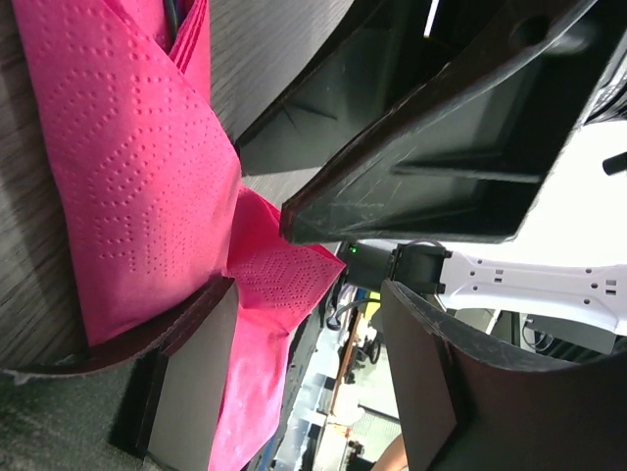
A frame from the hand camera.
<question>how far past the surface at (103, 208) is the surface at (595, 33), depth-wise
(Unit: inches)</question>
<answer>0.9 inches</answer>
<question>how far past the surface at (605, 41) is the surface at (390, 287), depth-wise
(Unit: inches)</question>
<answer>1.5 inches</answer>
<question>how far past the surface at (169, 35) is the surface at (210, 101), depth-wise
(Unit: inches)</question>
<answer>0.9 inches</answer>
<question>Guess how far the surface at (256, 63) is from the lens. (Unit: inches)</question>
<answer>5.5 inches</answer>
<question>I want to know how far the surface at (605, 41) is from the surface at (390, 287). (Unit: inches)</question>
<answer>3.6 inches</answer>
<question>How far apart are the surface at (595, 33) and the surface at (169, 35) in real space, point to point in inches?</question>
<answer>4.2 inches</answer>
